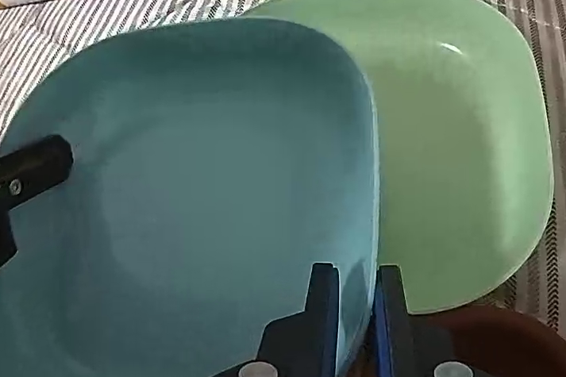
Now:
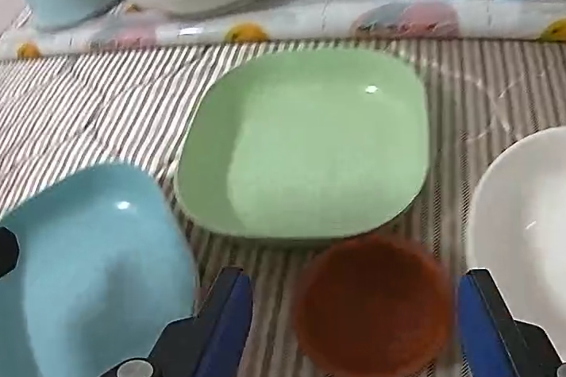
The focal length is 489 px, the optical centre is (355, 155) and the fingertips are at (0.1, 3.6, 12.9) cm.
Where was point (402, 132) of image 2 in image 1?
[504, 115]
